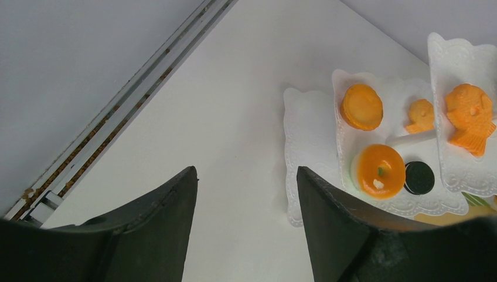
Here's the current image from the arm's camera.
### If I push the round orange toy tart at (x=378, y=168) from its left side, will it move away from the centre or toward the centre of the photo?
Away from the centre

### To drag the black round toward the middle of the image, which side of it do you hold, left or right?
Left

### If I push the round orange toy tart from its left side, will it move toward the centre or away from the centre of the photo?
Away from the centre

